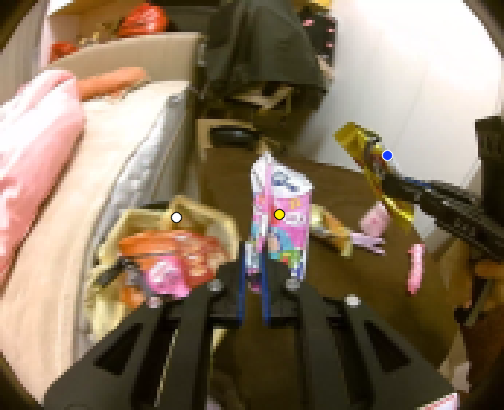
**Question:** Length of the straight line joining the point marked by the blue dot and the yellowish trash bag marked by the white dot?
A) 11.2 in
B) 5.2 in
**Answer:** A

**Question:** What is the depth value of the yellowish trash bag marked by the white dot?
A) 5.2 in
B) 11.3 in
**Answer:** B

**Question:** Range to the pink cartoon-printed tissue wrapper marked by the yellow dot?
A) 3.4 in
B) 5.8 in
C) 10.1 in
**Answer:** B

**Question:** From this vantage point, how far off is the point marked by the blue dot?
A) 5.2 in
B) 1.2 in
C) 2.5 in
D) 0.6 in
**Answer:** A

